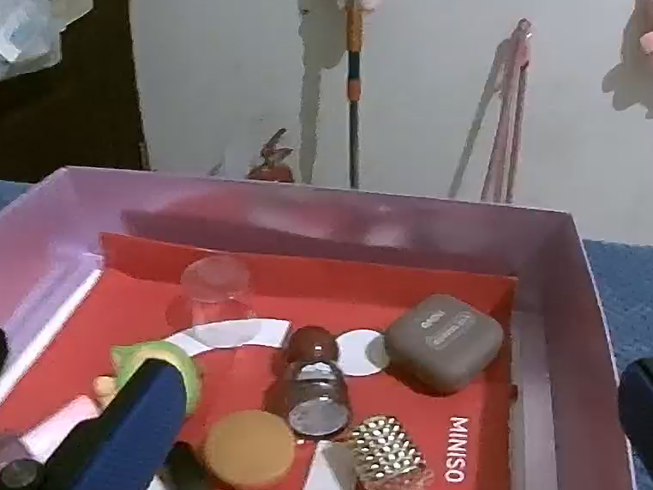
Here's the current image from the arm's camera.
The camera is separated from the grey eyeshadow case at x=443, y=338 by 243 millimeters.
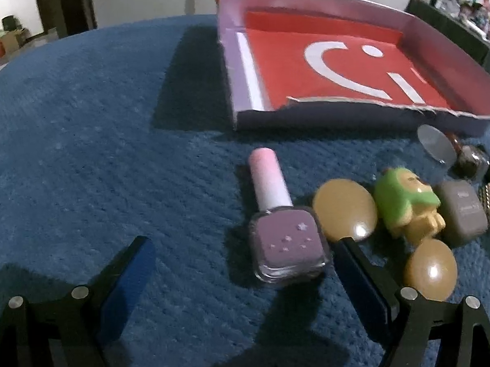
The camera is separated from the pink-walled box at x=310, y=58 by 261 millimeters.
